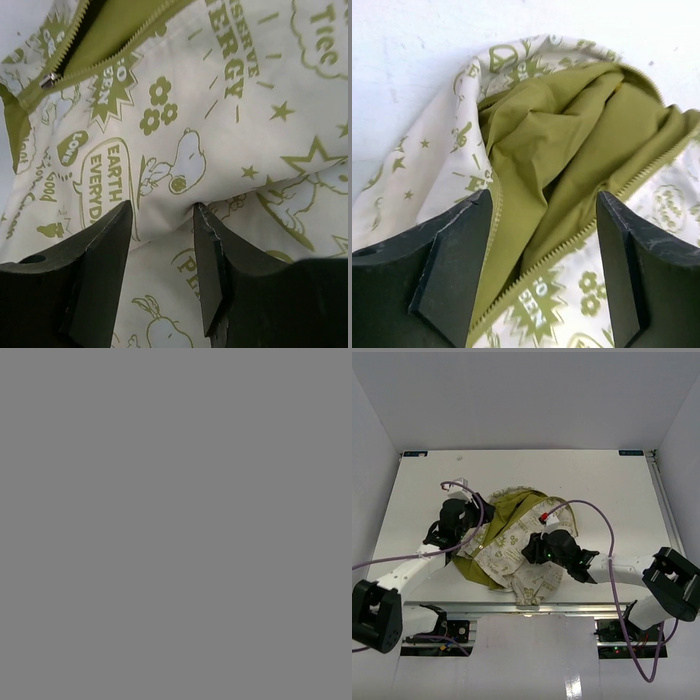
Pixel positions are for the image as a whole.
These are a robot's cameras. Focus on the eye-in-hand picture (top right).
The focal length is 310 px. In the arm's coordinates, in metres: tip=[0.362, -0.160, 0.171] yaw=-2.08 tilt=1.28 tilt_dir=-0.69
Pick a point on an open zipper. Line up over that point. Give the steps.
Open zipper: pixel (654, 164)
Spot straight below the gripper: (465, 231)
Offset right in the picture ~ 0.128 m
Offset up in the picture ~ 0.052 m
Picture right, in the arm's axes = (cos(yaw), sin(yaw)) = (cos(-2.08), sin(-2.08)) = (-0.487, -0.873)
Picture up, in the arm's axes = (-sin(yaw), cos(yaw)) = (0.873, -0.487)
Move = offset right * picture right + offset up * picture up = 0.128 * (-0.487, -0.873) + 0.052 * (0.873, -0.487) = (-0.017, -0.137) m
Goal = tip + move = (0.362, -0.160) + (-0.017, -0.137) = (0.345, -0.297) m
Distance to move = sqrt((-0.017)**2 + (-0.137)**2) = 0.138 m
Lined up before the move (within 0.02 m)? 0.138 >= 0.02, so no
